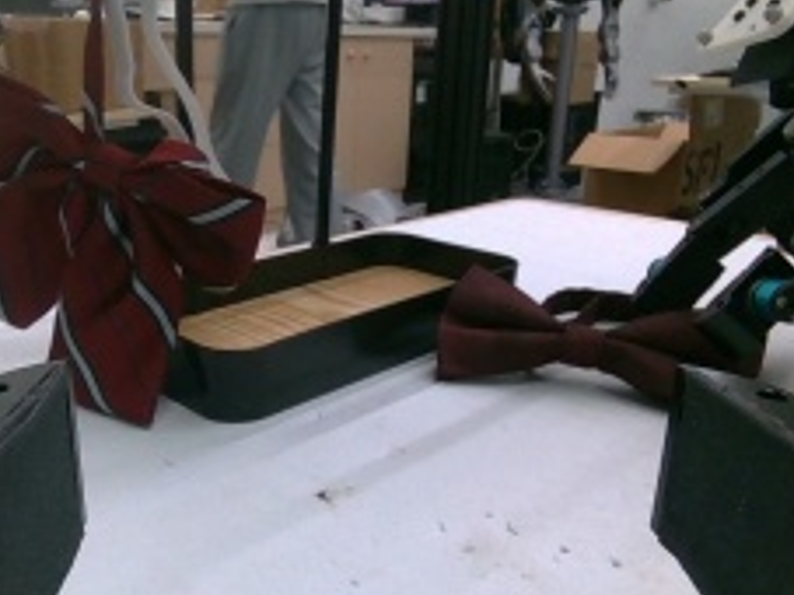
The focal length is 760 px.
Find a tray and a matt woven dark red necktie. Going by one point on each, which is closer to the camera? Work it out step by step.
Tray: at (271, 362), depth ≈ 29.2 cm
Matt woven dark red necktie: at (508, 334), depth ≈ 32.4 cm
Depths: 29.2 < 32.4
Answer: tray
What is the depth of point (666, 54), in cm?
421.8
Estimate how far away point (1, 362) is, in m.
0.353
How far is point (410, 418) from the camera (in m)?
0.300
